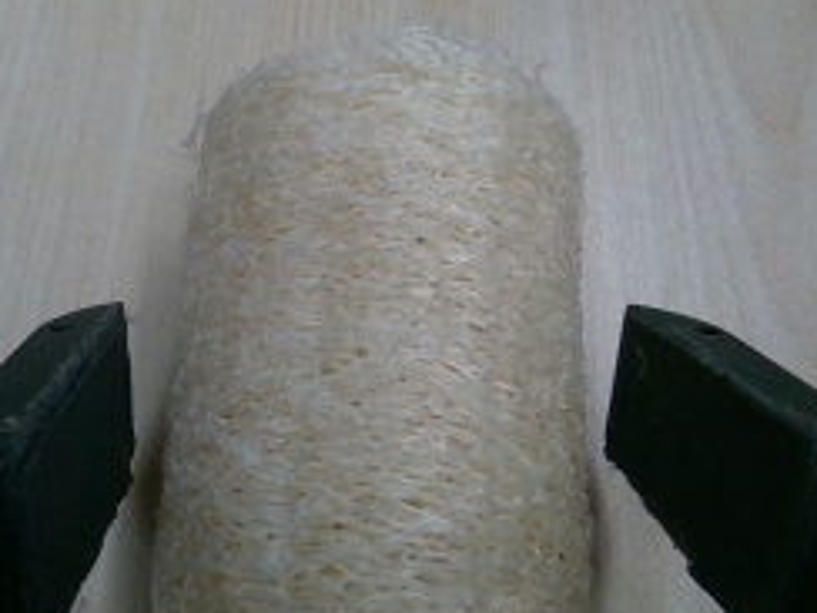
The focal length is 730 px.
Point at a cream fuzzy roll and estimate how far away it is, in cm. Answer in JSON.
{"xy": [373, 534], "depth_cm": 6.2}
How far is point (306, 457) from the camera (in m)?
0.064
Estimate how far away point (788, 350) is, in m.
0.118
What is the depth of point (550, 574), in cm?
6.8
